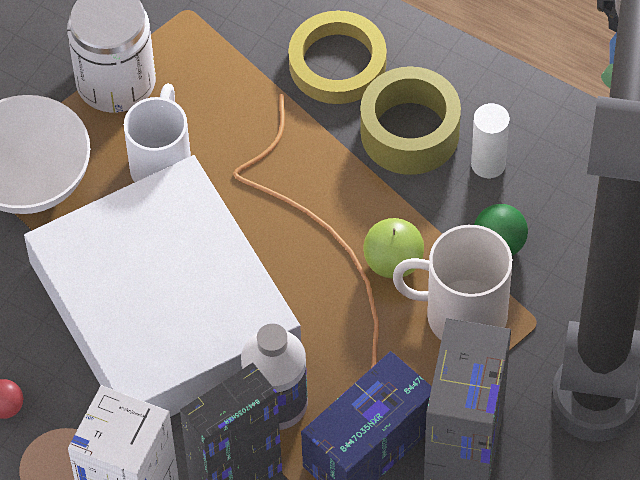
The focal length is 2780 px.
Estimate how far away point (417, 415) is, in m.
2.740
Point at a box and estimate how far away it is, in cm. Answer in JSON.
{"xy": [234, 430], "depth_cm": 263.3}
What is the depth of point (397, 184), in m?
2.954
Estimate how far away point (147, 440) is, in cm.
257.2
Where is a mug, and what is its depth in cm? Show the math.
Pixel: (156, 134)
Edge pixels: (138, 102), (168, 166)
Apparent span = sqrt((168 - 138)^2 + (166 - 102)^2) = 71 px
Real span: about 7.5 cm
Depth = focal length * real span / apparent span = 2780 * 7.5 / 71 = 293.7 cm
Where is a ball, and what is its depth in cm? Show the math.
Pixel: (505, 225)
Edge pixels: (486, 209), (525, 241)
Apparent span = sqrt((525 - 486)^2 + (241 - 209)^2) = 50 px
Real span: about 5.3 cm
Depth = focal length * real span / apparent span = 2780 * 5.3 / 50 = 294.7 cm
